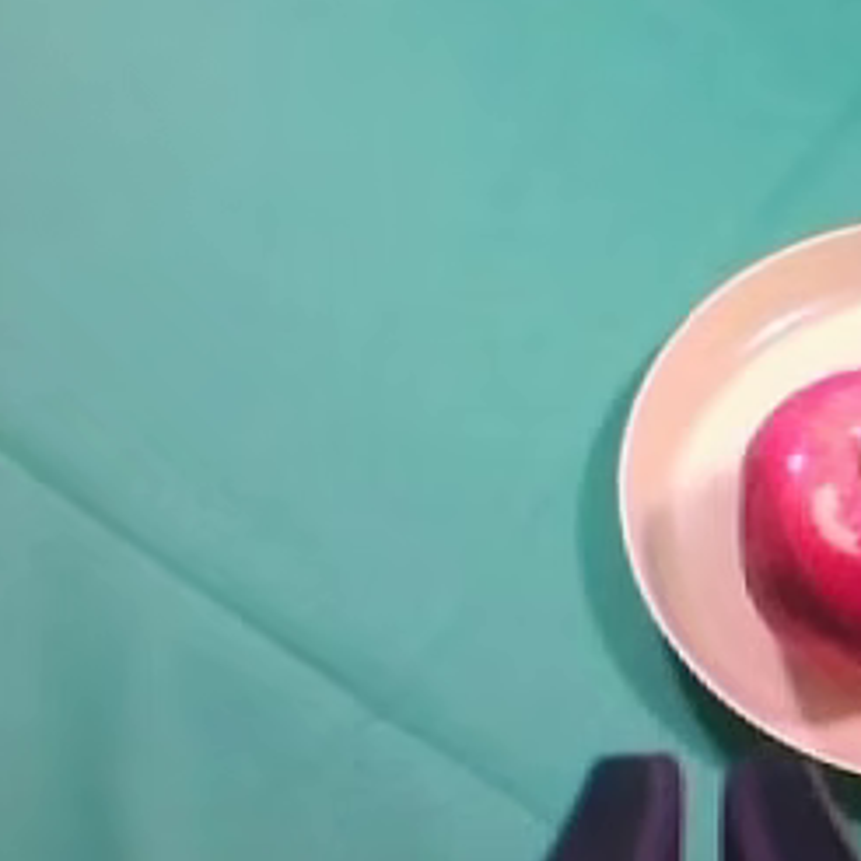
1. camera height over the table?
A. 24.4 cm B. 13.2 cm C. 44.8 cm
C
